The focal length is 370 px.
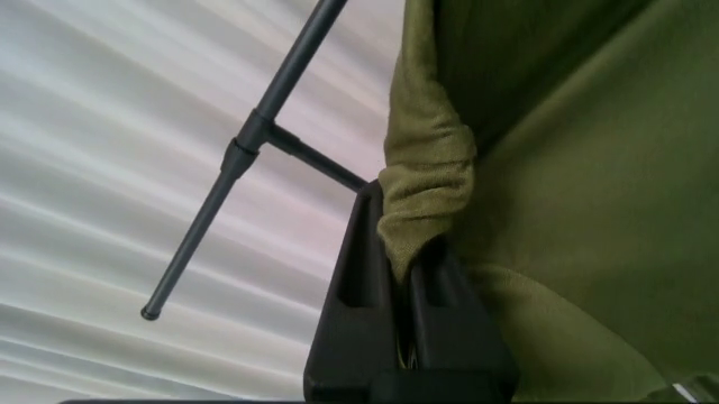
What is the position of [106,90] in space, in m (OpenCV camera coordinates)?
(-0.638, -0.289, 0.919)

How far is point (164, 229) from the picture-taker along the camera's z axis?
3.690ft

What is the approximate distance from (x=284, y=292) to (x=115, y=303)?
1.828 feet

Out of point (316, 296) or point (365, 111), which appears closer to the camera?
point (365, 111)

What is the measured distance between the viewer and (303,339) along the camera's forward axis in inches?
56.89

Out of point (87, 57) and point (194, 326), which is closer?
point (87, 57)

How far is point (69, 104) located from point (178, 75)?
281 mm

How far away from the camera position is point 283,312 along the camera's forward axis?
1.37m

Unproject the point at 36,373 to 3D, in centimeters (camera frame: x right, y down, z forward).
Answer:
(-111.6, 59.1, 126.1)

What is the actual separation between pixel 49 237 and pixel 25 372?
0.57 m

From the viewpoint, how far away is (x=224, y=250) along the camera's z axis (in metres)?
1.21

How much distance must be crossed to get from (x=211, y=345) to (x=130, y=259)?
445 mm

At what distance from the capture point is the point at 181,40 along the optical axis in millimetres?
901

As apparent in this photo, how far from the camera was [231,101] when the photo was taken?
3.266 feet

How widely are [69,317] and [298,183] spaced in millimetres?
886

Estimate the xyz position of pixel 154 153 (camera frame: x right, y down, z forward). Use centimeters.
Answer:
(-56.6, -14.2, 101.5)

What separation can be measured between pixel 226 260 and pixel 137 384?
64.7 centimetres

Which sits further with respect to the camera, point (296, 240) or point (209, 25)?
point (296, 240)

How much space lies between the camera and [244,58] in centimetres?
94.8

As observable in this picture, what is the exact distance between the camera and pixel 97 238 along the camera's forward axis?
1094 millimetres

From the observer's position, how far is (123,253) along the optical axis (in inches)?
44.54
